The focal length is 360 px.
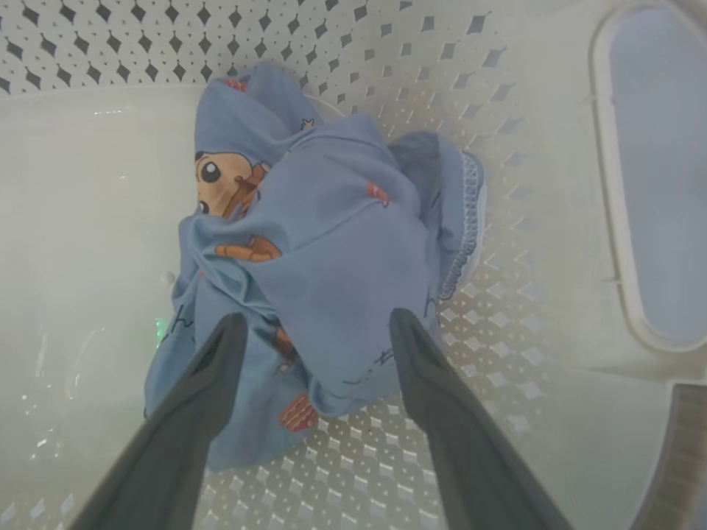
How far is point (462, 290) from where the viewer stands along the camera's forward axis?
0.518 ft

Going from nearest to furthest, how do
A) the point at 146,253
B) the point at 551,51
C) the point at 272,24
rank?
1. the point at 551,51
2. the point at 272,24
3. the point at 146,253

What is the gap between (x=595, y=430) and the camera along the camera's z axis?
11.5 cm

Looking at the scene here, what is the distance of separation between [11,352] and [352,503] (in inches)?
7.37

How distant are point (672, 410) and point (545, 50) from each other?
0.108 m

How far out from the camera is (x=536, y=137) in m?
0.121

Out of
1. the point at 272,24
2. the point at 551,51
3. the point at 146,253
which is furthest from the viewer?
the point at 146,253

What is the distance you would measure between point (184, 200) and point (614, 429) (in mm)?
217

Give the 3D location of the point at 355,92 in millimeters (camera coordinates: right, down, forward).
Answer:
(1, -78, 163)

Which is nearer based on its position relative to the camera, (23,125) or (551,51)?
(551,51)

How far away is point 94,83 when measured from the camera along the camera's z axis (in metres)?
0.151

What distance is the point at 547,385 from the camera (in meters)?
0.129

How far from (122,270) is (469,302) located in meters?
0.182

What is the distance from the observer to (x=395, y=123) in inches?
6.22

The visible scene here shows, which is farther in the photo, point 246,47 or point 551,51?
point 246,47

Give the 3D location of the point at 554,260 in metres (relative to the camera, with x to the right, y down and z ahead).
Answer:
(0.068, -0.001, 0.126)

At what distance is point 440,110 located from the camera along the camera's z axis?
0.141 m

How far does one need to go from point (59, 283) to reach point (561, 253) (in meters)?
0.235

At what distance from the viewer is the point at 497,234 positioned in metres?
0.140

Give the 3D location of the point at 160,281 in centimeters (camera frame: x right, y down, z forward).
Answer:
(-10.9, 1.0, 20.0)

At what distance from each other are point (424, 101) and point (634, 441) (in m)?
0.131

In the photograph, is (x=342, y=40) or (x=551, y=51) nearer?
(x=551, y=51)

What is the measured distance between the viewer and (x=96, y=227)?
0.623 feet
